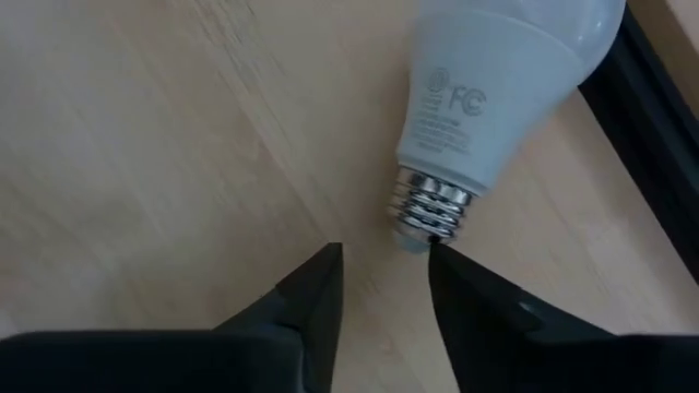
the black frame rail at x=655, y=98 observed depth: 0.145 metres
d(the black frame rail at x=655, y=98, the lightbulb at x=493, y=75): 0.103 metres
camera range to the lightbulb at x=493, y=75: 0.092 metres
the spot at x=346, y=253 distance from lens: 0.123 metres
the spot at x=353, y=153 z-depth: 0.128 metres
viewer distance to the spot at x=51, y=20: 0.110 metres
camera range to the spot at x=364, y=182: 0.127 metres
